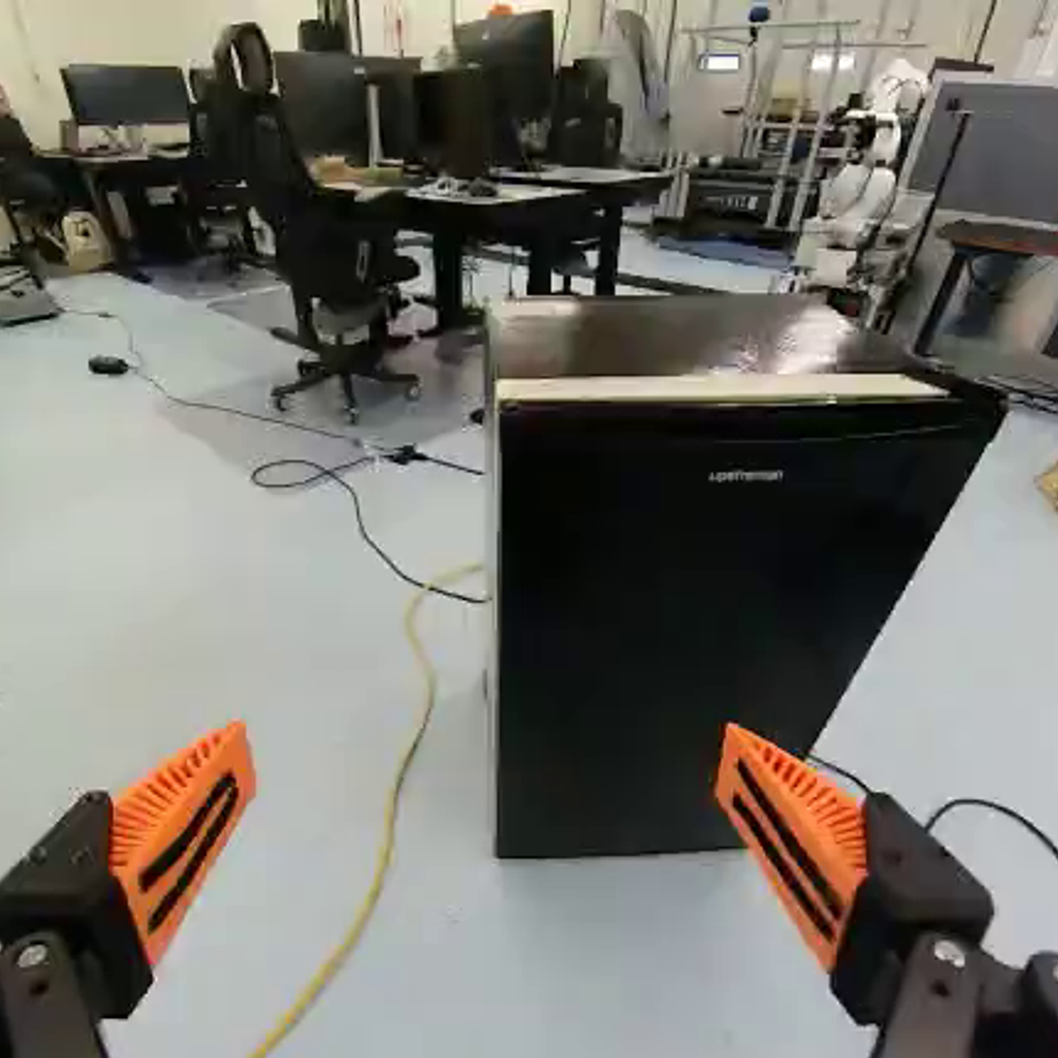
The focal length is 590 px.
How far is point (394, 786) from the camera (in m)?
1.108
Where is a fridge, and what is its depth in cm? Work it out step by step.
Pixel: (722, 591)
Opposite edges: (494, 577), (912, 573)
Apparent span = √((912 − 494)² + (577 − 573)²) = 418 px
Real span ≈ 45.0 cm
Depth = focal length × real span / apparent span = 590 × 45.0 / 418 = 63.5 cm
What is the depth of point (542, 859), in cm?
99.9
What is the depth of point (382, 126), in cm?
237.3
